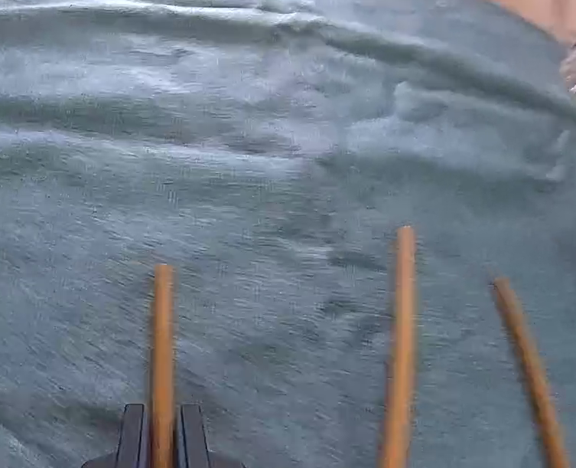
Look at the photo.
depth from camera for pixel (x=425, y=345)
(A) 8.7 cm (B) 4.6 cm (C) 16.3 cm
(C)
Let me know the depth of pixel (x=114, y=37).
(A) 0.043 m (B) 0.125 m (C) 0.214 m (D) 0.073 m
(C)
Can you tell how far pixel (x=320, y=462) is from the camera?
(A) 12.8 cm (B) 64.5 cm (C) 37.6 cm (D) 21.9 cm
(A)
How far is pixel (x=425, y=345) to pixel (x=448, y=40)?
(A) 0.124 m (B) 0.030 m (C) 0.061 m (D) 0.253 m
(D)
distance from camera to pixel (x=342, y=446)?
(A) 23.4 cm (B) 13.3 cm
(B)
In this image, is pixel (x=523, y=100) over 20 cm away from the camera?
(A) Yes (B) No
(A)
